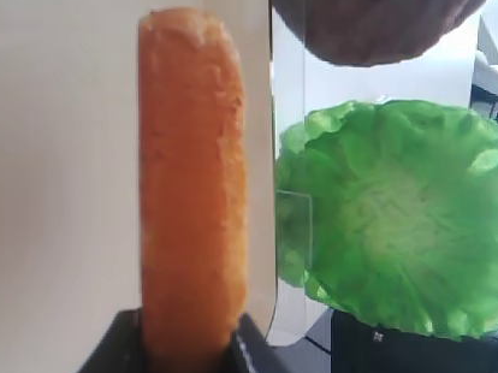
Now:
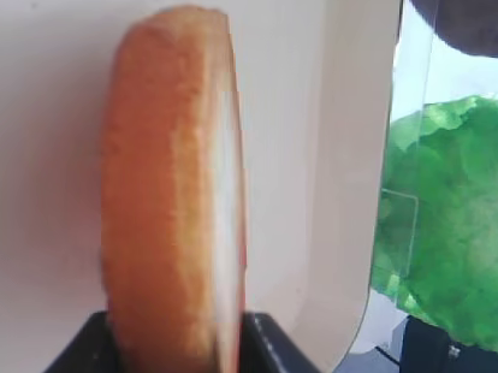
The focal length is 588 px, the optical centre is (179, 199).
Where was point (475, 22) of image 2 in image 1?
[337, 37]
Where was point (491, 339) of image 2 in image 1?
[393, 318]
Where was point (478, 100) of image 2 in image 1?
[354, 104]
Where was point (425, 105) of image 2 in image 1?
[310, 112]
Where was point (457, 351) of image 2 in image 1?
[381, 336]
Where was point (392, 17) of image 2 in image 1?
[264, 37]
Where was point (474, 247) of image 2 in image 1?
[367, 236]
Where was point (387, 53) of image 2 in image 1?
[264, 69]
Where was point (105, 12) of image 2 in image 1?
out of view
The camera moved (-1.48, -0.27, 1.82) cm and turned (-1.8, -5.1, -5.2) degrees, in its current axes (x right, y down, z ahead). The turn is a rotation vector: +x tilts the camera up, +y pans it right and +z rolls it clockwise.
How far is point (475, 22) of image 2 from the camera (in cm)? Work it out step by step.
Match in image 1: (337, 37)
Lens distortion: small
Without the rotation = (337, 37) rotated by (1.8, 5.1, 5.2) degrees = (412, 30)
Shift in x = 412 - 475 = -63 px
Pixels from centre = 412 - 179 = 233 px
Depth = (focal length · move right - pixels from centre · move ahead) / shift = (588 · (-1.48) - 233 · 1.82) / (-63) = (-870.24 - 424.06) / (-63) = -1294.3 / (-63) = 20.5 cm
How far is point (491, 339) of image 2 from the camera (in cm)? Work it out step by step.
Match in image 1: (393, 318)
Lens distortion: small
Without the rotation = (393, 318) rotated by (1.8, 5.1, 5.2) degrees = (441, 325)
Shift in x = 441 - 491 = -50 px
Pixels from centre = 441 - 179 = 262 px
Depth = (focal length · move right - pixels from centre · move ahead) / shift = (588 · (-1.48) - 262 · 1.82) / (-50) = (-870.24 - 476.84) / (-50) = -1347.08 / (-50) = 26.9 cm
